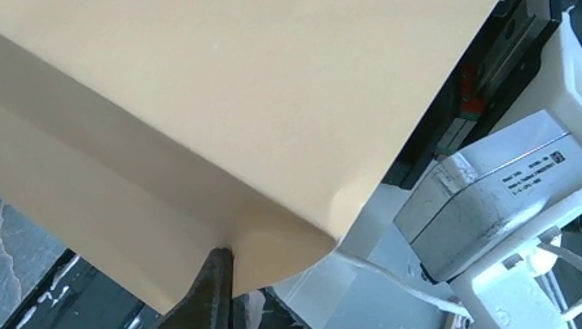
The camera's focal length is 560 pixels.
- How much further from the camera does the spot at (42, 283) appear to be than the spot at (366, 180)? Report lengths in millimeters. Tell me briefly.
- Estimated 210 millimetres.
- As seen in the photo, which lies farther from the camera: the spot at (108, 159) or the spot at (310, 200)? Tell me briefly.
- Farther: the spot at (108, 159)
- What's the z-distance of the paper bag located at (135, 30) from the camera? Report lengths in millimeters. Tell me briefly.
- Looks like 111 millimetres.
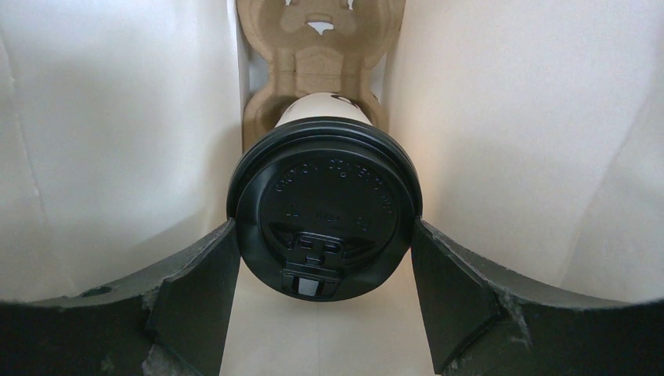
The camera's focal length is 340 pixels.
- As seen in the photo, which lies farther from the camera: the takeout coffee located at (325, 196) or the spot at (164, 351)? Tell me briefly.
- Farther: the takeout coffee located at (325, 196)
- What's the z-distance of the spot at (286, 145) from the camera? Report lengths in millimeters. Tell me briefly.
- Looks like 137 millimetres.
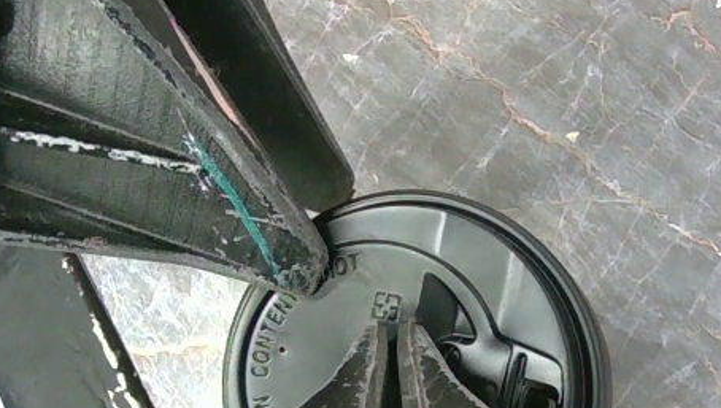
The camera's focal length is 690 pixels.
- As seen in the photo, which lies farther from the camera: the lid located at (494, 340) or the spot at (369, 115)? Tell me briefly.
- Farther: the spot at (369, 115)
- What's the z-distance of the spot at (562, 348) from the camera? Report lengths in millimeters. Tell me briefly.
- Looks like 137 millimetres.
